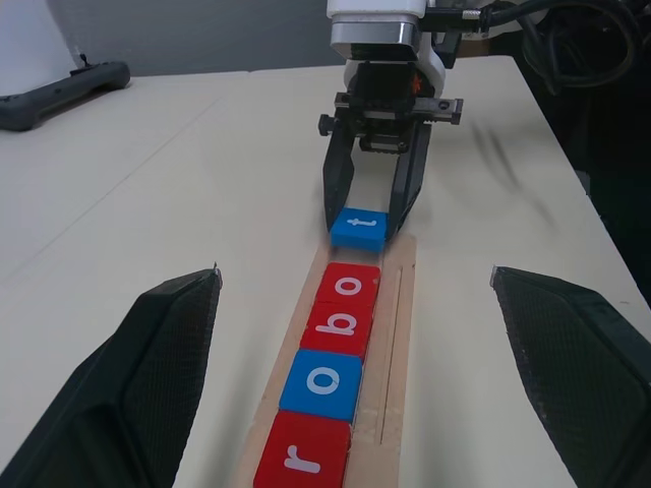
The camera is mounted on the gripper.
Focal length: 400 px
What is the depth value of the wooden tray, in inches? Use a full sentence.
The distance from the camera to the wooden tray is 8.8 inches.
